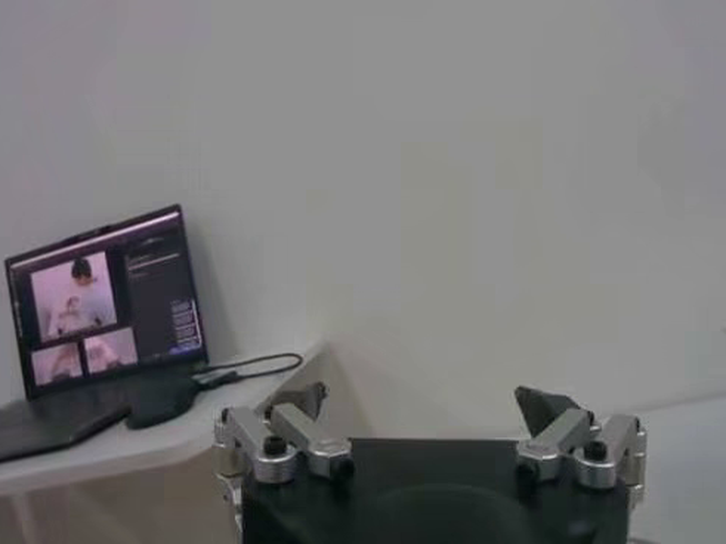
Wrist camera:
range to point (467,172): 700 millimetres
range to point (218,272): 808 millimetres
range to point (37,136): 871 millimetres
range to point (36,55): 858 millimetres
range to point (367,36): 720 millimetres
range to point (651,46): 625 millimetres
